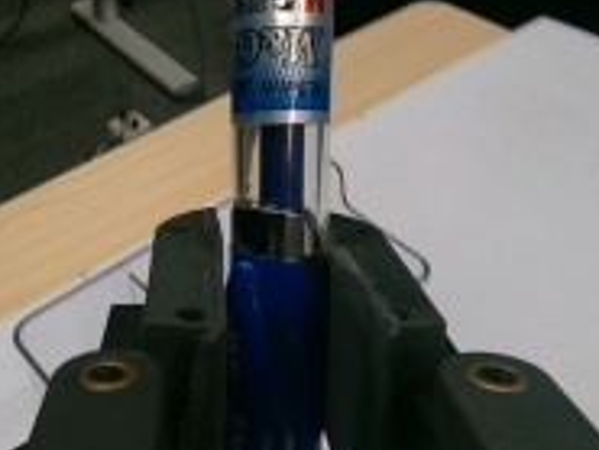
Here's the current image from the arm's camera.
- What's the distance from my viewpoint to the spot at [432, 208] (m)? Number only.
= 0.395
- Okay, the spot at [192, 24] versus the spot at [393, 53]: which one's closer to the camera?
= spot at [393, 53]
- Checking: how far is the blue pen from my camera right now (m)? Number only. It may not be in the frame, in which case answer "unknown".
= 0.096
